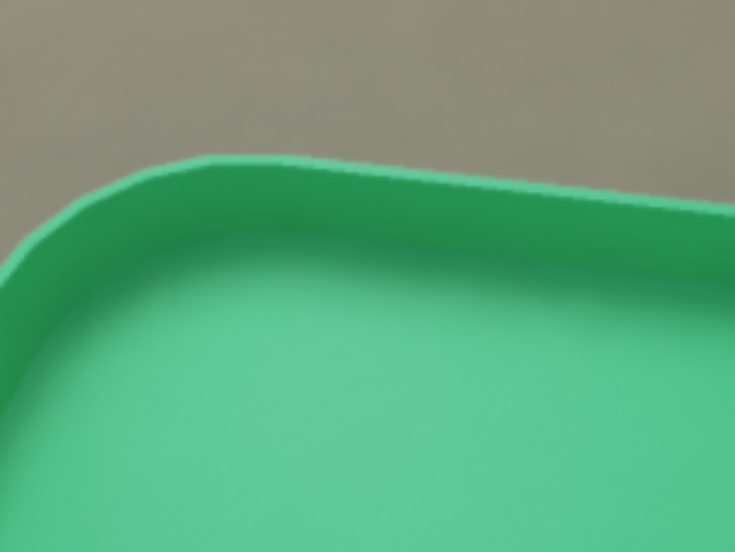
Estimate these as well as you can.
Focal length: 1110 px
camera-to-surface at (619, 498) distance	22.6 cm.
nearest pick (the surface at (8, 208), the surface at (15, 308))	The surface at (15, 308).
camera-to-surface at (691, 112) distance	30.6 cm.
